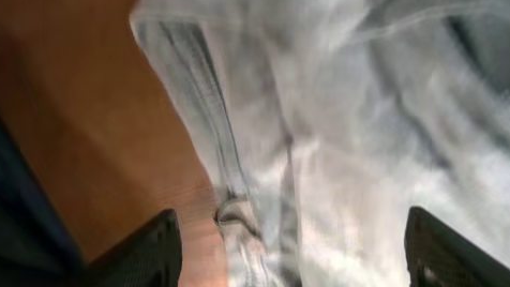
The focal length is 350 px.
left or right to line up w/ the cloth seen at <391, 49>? From what I can see, right.
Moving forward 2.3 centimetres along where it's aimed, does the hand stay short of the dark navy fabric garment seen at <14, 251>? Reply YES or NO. YES
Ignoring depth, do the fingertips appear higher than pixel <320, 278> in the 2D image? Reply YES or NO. YES.
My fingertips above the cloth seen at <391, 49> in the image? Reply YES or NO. NO.
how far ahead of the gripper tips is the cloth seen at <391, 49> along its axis 4.9 centimetres or so.
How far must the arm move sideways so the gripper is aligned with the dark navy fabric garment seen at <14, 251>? It's 14.1 centimetres to the left.
